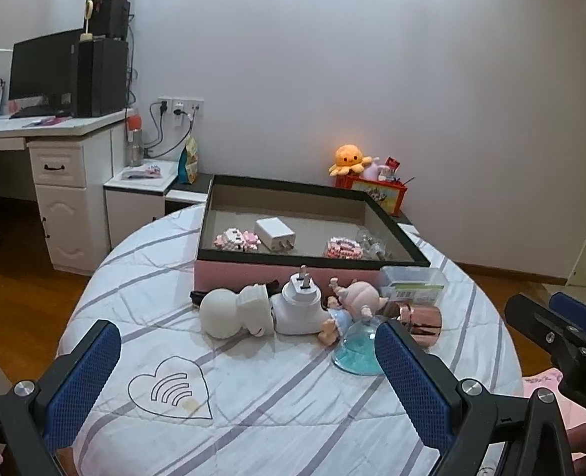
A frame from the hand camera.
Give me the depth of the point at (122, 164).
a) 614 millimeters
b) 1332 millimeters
b) 1332 millimeters
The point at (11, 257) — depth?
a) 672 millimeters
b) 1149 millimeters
b) 1149 millimeters
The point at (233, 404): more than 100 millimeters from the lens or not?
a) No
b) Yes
b) Yes
